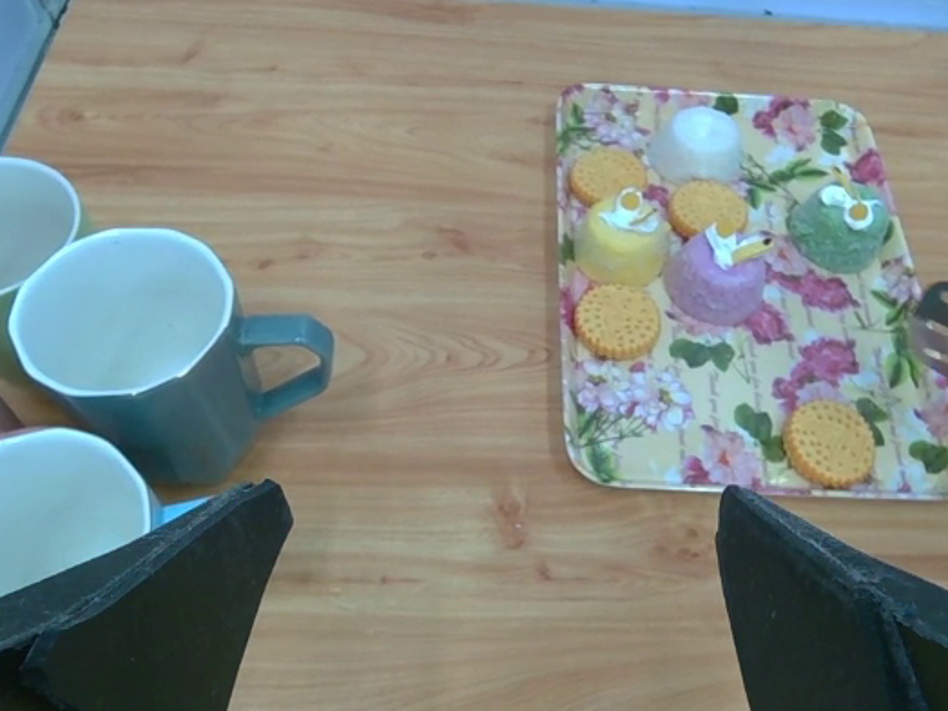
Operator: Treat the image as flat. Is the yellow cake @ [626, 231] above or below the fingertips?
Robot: Above
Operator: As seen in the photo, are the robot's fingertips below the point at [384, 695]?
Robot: No
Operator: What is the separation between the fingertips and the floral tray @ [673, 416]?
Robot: 28.7 cm
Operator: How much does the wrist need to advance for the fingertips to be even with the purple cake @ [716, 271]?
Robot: 25.1 cm
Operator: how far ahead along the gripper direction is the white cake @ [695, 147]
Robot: 35.3 cm
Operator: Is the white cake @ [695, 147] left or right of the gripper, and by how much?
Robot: 12.3 cm to the right
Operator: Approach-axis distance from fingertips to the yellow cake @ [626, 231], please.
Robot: 27.7 cm
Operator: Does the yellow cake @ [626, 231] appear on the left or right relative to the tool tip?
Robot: Right
